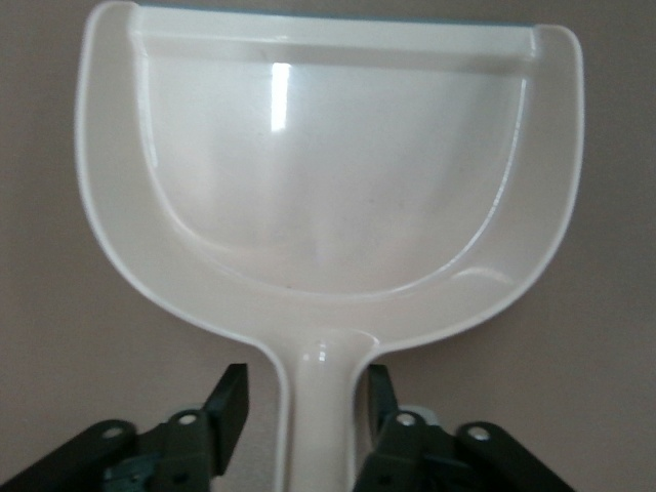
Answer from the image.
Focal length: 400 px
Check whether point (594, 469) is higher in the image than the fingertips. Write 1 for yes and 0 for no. 0.
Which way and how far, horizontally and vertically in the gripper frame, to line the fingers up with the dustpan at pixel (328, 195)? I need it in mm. Right by 9 mm; up by 87 mm.
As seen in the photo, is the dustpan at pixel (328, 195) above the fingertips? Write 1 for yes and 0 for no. 1.
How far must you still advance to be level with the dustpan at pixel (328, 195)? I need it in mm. 59 mm.
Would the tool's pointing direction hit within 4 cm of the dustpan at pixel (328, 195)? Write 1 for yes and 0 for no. 0
